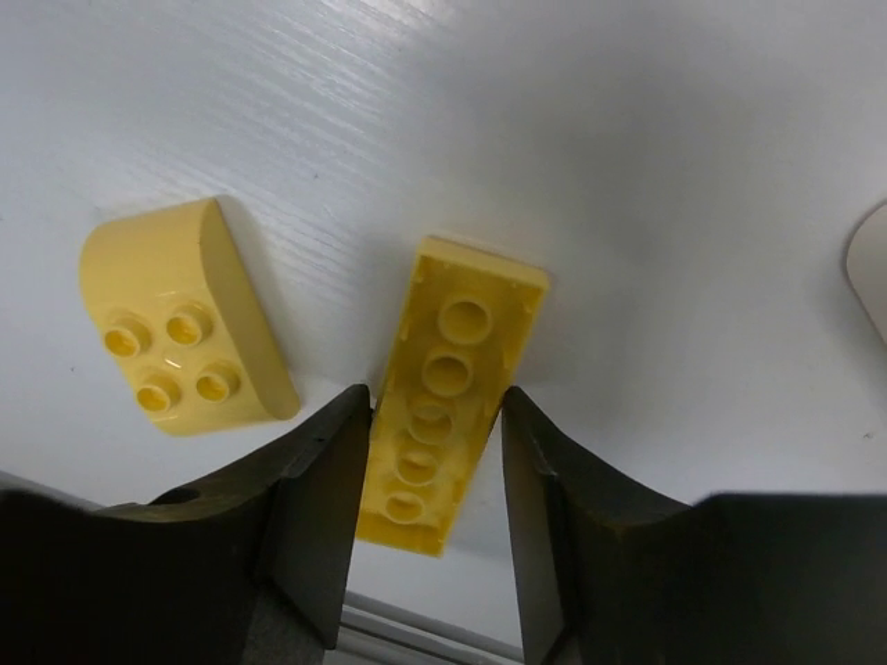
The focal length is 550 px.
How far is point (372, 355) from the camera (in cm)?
15.0
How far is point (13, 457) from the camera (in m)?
0.172
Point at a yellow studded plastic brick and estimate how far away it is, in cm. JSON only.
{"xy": [171, 301], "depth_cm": 12.2}
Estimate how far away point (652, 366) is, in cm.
14.9
